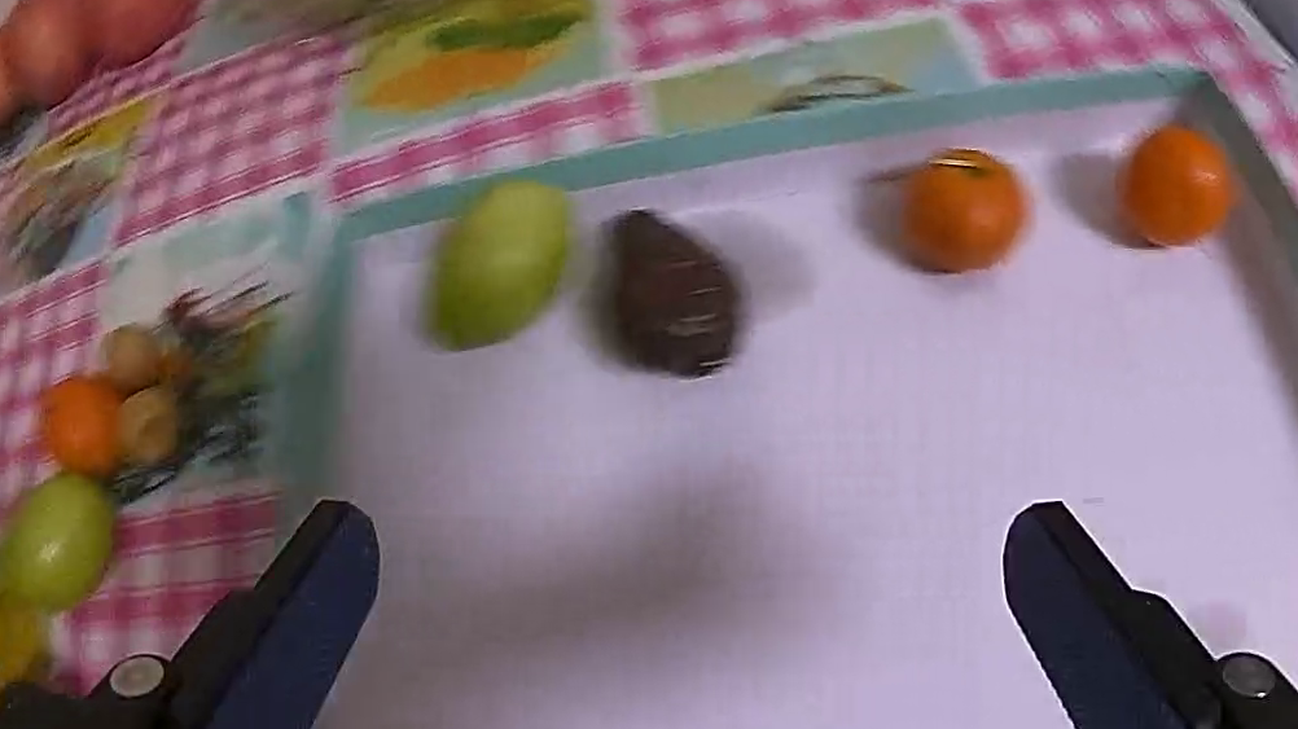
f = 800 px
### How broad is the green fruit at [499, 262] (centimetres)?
The real width of the green fruit at [499, 262] is roughly 3.7 centimetres.

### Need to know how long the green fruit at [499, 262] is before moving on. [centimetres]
The object referred to as the green fruit at [499, 262] is roughly 5.2 centimetres long.

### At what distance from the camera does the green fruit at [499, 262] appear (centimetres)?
The picture puts the green fruit at [499, 262] at a depth of 21.0 centimetres.

